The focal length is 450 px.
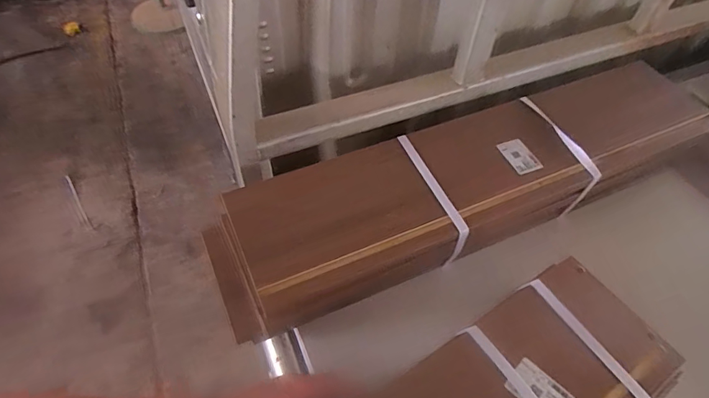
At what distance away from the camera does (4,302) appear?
167.7cm

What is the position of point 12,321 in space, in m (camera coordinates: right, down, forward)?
(-1.233, 0.444, 1.622)

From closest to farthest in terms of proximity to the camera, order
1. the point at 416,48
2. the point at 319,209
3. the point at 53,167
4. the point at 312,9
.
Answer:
the point at 319,209 → the point at 312,9 → the point at 416,48 → the point at 53,167

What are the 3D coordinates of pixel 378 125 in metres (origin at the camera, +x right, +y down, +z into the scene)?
(0.035, -0.107, 0.652)

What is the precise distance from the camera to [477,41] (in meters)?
0.629

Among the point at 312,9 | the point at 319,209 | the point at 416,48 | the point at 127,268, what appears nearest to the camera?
the point at 319,209

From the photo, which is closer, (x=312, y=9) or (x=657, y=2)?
(x=312, y=9)

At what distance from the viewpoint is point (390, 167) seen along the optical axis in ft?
1.962

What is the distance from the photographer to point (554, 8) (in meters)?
0.781

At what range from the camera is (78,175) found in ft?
6.514

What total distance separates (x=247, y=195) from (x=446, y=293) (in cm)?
29.7

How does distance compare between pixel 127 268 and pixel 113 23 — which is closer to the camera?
pixel 127 268

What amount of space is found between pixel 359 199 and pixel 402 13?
1.029ft

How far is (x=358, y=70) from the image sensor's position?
69.9 cm

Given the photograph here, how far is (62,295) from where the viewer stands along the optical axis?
1680 millimetres

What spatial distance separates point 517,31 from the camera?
2.602ft

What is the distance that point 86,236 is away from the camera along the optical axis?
181.3cm

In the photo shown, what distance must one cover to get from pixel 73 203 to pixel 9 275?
0.355 metres

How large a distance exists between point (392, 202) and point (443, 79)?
9.27 inches

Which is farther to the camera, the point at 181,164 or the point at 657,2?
the point at 181,164

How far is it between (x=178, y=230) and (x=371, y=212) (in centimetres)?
149.0

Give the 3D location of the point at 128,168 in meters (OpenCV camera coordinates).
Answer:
(-1.005, -0.136, 1.998)

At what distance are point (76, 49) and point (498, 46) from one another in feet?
7.800
